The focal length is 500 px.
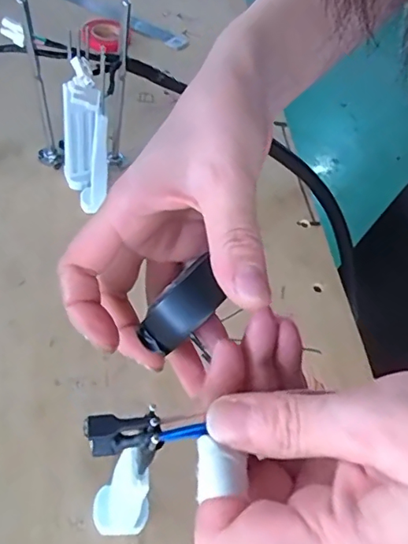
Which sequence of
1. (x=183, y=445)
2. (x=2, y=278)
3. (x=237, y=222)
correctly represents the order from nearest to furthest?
(x=237, y=222)
(x=183, y=445)
(x=2, y=278)

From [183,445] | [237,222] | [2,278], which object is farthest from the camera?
[2,278]

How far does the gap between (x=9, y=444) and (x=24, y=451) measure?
10 mm

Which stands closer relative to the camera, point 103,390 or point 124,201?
point 124,201

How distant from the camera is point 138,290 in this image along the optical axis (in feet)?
0.864

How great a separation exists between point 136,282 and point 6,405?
125 mm

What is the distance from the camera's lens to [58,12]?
2.078 feet

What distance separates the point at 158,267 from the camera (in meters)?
0.263

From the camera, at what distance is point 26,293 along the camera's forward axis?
1.163 ft

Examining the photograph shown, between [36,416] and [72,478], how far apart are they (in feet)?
0.139

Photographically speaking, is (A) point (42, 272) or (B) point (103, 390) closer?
(B) point (103, 390)

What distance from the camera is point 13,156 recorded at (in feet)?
1.402

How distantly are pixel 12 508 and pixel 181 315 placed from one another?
16.3 cm

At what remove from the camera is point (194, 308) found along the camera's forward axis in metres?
0.209

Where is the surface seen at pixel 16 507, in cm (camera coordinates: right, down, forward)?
(-10.3, 12.6, 28.2)

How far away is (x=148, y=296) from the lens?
0.872 ft

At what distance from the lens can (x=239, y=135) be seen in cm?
21.6

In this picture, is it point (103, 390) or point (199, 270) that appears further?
point (103, 390)

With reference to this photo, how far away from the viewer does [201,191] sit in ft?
0.709

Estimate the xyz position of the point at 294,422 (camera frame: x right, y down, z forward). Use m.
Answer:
(0.029, 0.049, 0.178)

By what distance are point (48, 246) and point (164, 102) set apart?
0.224 meters

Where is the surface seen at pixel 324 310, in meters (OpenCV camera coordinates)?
(0.090, 0.027, 0.401)
